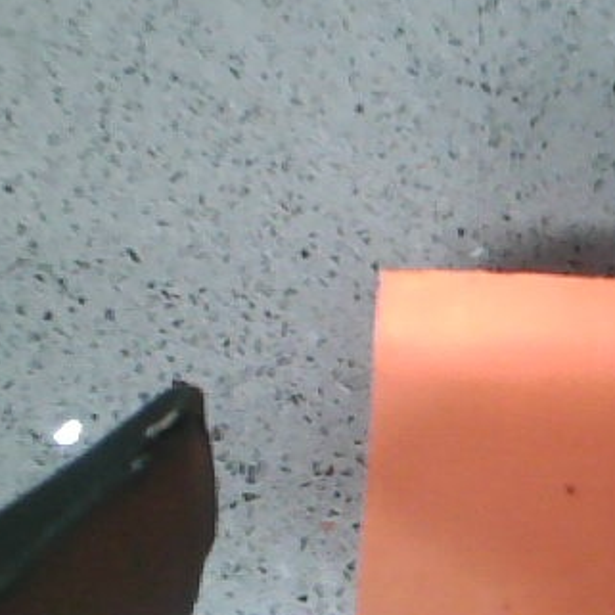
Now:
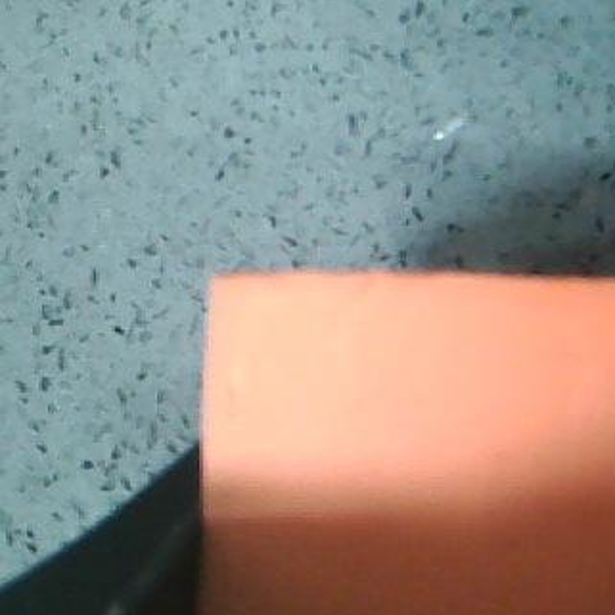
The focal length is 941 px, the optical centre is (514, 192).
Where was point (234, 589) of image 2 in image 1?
on the gripper
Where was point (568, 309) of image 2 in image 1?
moved
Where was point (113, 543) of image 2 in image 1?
on the gripper
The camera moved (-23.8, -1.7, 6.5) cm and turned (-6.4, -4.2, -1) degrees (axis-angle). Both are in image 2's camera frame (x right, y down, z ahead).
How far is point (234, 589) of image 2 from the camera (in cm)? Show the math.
Match in image 1: it moves with the camera, so can't triangulate
Depth by eye ≈ 7.4 cm
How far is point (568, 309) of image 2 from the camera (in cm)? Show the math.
Match in image 1: it moved, so can't triangulate
Depth by eye ≈ 8.2 cm
